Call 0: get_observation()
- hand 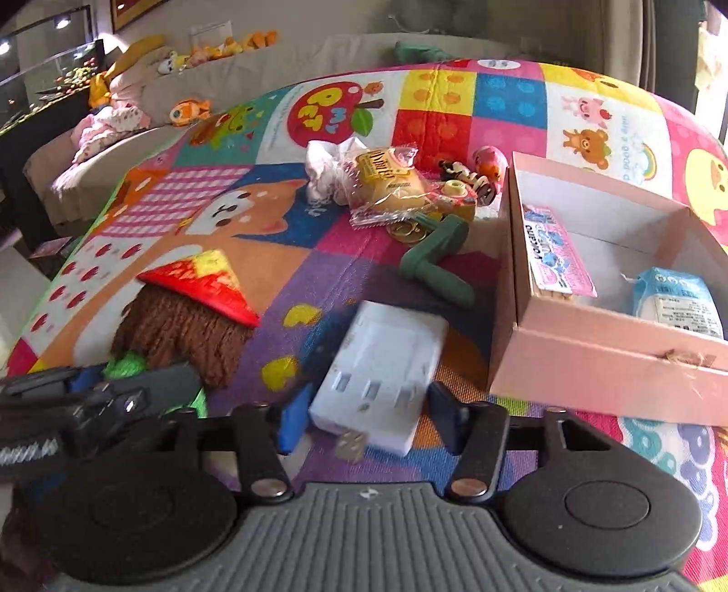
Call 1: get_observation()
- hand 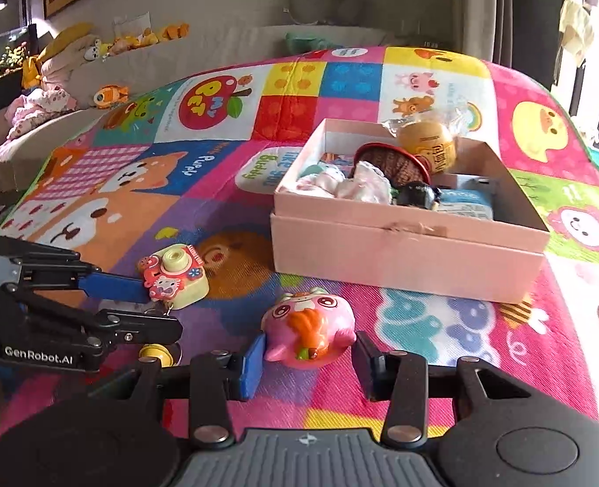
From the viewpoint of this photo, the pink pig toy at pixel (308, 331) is 11.8 centimeters away.
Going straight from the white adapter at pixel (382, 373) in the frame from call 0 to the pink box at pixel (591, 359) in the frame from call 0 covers 9.7 centimeters.
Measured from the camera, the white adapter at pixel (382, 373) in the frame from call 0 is 15.6 centimeters away.
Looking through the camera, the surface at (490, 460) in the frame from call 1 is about 4.2 centimeters away.
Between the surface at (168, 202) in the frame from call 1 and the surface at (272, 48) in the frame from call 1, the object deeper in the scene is the surface at (272, 48) in the frame from call 1.
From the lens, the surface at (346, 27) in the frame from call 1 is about 102.0 centimeters away.
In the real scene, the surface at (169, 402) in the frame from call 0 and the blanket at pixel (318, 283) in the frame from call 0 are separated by 13.4 centimeters, point to point.
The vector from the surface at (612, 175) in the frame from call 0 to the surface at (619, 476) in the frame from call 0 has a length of 43.4 centimeters.
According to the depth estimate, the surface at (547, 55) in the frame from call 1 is 72.7 centimeters from the camera.
